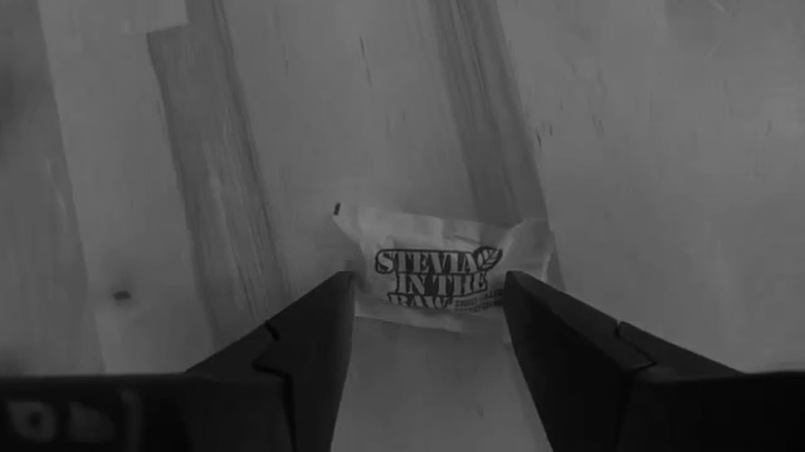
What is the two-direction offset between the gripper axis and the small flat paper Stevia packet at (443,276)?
Right 0mm, then up 7mm
